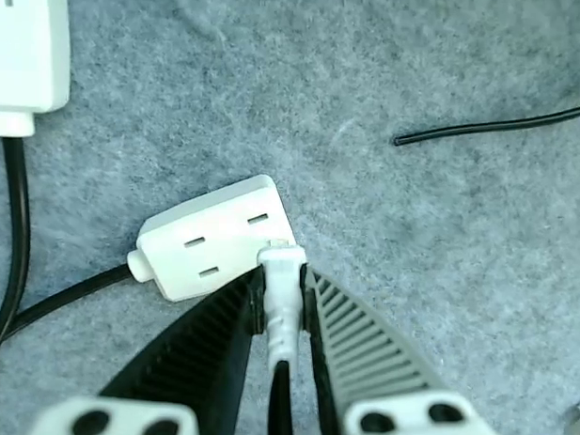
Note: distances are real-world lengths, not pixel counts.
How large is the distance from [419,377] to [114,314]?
4.66 inches

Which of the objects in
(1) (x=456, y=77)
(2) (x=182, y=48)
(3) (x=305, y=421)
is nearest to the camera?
(2) (x=182, y=48)

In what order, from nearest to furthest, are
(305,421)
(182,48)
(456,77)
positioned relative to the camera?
1. (182,48)
2. (456,77)
3. (305,421)

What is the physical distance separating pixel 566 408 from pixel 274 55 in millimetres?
238

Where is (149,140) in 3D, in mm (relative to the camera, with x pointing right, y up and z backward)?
(-47, 26, -142)

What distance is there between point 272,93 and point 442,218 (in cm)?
8.6

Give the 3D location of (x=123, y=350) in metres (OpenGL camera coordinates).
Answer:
(-0.065, -0.052, -0.166)

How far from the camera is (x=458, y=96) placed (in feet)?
0.521

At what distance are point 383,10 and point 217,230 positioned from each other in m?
0.092

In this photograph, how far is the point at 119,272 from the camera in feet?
0.500

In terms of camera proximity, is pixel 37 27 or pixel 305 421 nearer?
pixel 37 27

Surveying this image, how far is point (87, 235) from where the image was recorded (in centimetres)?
14.8

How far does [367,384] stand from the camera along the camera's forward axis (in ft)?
0.278

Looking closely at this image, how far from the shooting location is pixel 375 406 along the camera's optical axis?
0.078 m

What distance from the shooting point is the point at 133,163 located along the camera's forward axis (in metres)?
0.144

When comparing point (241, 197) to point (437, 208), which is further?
point (437, 208)

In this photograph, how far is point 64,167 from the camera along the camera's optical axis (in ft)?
0.459

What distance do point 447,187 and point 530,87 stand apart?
0.048 m

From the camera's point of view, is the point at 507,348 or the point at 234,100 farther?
the point at 507,348

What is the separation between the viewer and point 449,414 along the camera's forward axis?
0.077 metres

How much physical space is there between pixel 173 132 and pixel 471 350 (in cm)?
16.5

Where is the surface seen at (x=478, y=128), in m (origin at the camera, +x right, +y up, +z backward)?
(0.069, 0.033, -0.157)

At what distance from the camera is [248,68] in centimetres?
14.1
